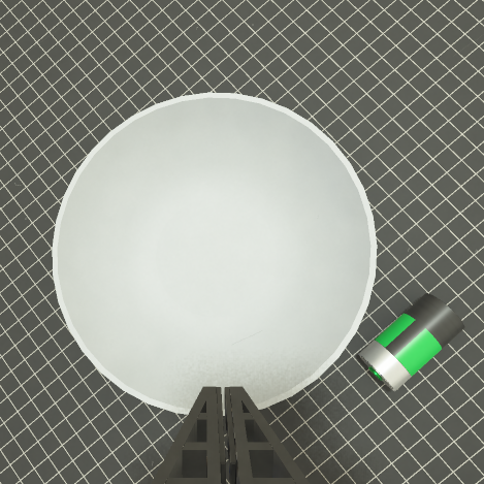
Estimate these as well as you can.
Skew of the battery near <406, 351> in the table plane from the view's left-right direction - 43 degrees
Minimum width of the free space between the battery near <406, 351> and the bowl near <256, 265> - 0.9 inches
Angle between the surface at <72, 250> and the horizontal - 59 degrees
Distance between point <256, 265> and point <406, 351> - 3.7 inches
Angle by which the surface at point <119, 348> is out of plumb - 36 degrees
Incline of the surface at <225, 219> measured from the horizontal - 0 degrees
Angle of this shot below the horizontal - 81 degrees
